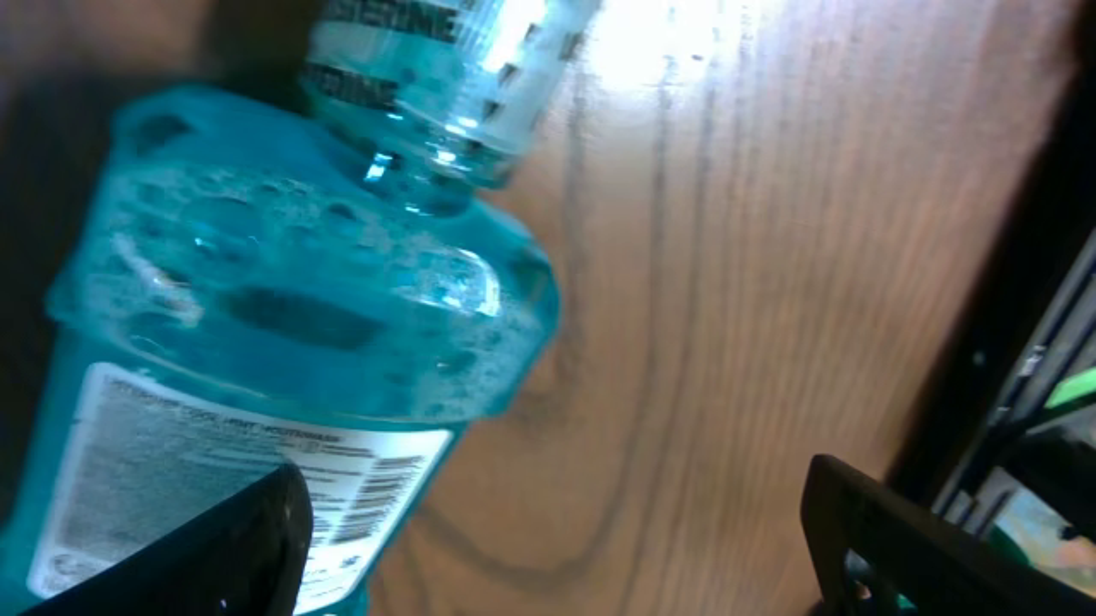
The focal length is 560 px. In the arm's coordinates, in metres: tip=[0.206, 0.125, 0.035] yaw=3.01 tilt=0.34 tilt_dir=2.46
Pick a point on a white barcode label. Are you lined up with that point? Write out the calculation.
White barcode label: at (165, 450)
Spot straight below the gripper: (482, 331)
Offset right in the image ≈ -0.056 m
Offset up in the image ≈ 0.015 m (measured in the arm's xy plane; from this camera angle, the point appears below the landing spot)
Image right, in the arm's axes = (cos(yaw), sin(yaw)) = (cos(3.01), sin(3.01)) = (-0.991, 0.131)
Image up, in the arm's axes = (-sin(yaw), cos(yaw)) = (-0.131, -0.991)
Move = offset right × image right + offset up × image up = -0.056 × (-0.991, 0.131) + 0.015 × (-0.131, -0.991) = (0.054, -0.022) m
Target = tip + move = (0.206, 0.125) + (0.054, -0.022) = (0.260, 0.103) m
Distance to move = √(0.054² + (-0.022)²) = 0.058 m
Lined up (within 0.02 m)? 0.058 ≥ 0.02, so no
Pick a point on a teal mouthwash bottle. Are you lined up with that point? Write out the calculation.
Teal mouthwash bottle: at (305, 302)
Spot straight below the gripper: (482, 331)
Offset right in the image ≈ -0.030 m
Offset up in the image ≈ 0.038 m
Image right, in the arm's axes = (cos(yaw), sin(yaw)) = (cos(3.01), sin(3.01)) = (-0.991, 0.131)
Image up, in the arm's axes = (-sin(yaw), cos(yaw)) = (-0.131, -0.991)
Move = offset right × image right + offset up × image up = -0.030 × (-0.991, 0.131) + 0.038 × (-0.131, -0.991) = (0.025, -0.042) m
Target = tip + move = (0.206, 0.125) + (0.025, -0.042) = (0.231, 0.083) m
Distance to move = √(0.025² + (-0.042)²) = 0.049 m
Lined up (within 0.02 m)? 0.049 ≥ 0.02, so no
